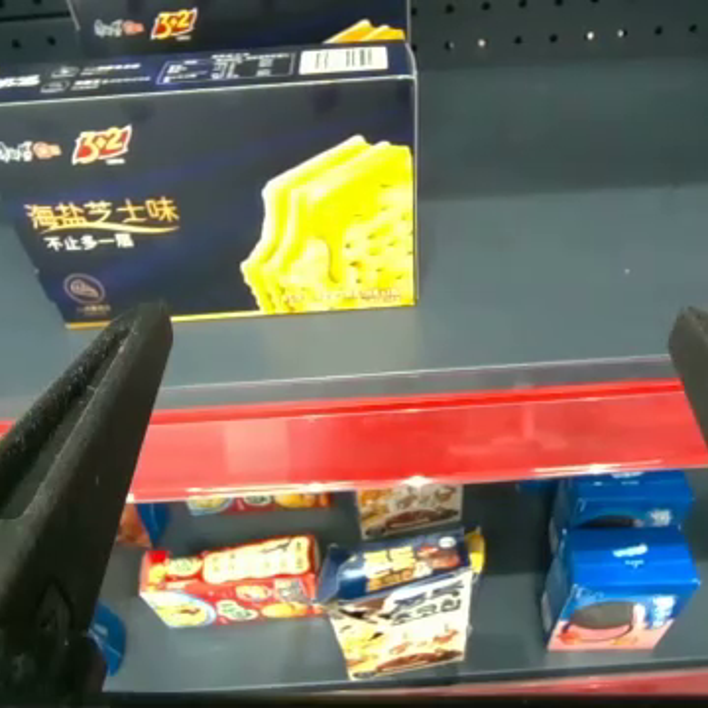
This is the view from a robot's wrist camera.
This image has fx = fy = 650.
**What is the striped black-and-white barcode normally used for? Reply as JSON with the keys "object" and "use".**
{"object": "barcode", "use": "being scanned to identify a product, such as at a checkout"}

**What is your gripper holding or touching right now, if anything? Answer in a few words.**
Nothing; the gripper is empty.

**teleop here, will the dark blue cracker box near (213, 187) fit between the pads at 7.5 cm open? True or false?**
False

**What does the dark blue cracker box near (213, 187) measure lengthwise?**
15.7 cm

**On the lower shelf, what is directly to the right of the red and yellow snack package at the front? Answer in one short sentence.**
A box with a dark blue top and a mostly white front is directly to its right.

